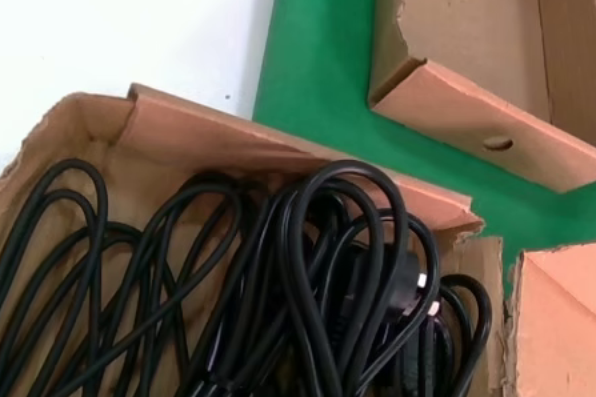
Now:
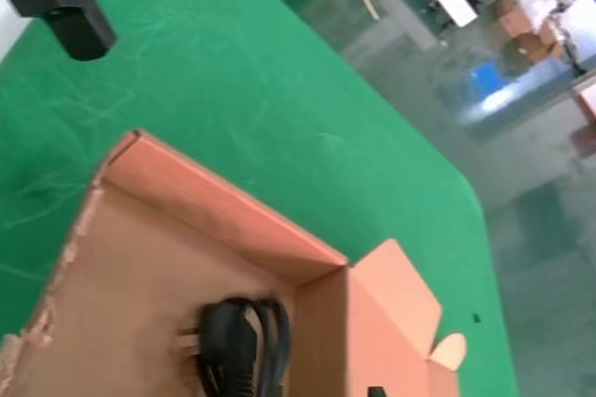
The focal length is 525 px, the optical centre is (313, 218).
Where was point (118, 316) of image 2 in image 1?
out of view
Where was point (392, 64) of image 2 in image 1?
out of view
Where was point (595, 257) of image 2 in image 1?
out of view
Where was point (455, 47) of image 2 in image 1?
out of view
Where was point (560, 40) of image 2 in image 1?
out of view
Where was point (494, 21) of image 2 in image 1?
out of view
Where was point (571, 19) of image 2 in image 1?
out of view
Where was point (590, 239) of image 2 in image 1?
out of view
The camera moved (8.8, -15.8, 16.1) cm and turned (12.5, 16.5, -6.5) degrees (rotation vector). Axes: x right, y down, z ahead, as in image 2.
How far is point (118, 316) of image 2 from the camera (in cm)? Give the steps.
Same point in image 1: out of view, so can't triangulate
Depth by eye ≈ 29.2 cm
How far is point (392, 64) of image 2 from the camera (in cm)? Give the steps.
Same point in image 1: out of view, so can't triangulate
Depth by eye ≈ 297.8 cm
